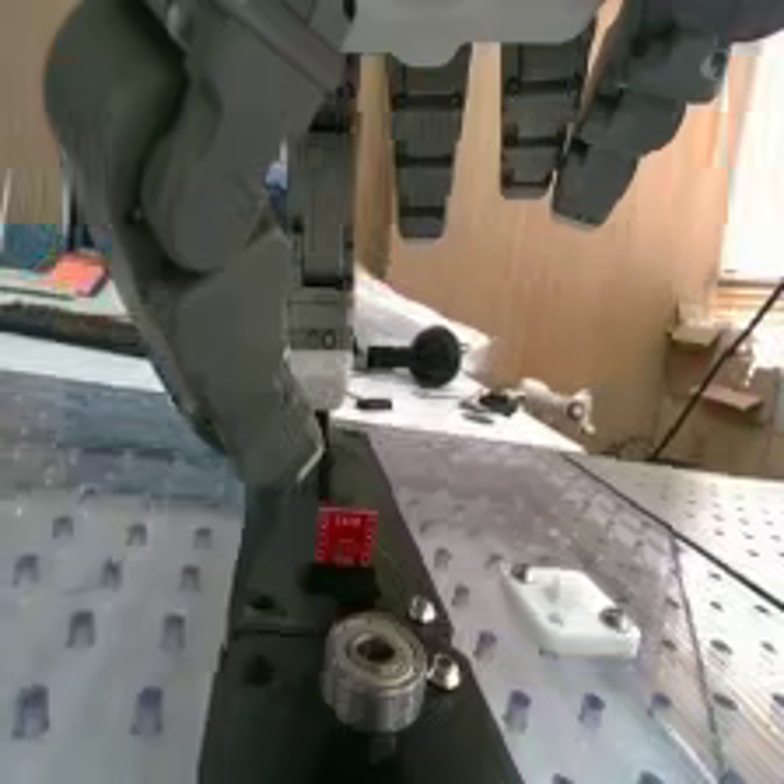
Give your best guess for how wide the metal cylinder seen at (372,680) is. Roughly is fine.
Something like 0.02 meters.
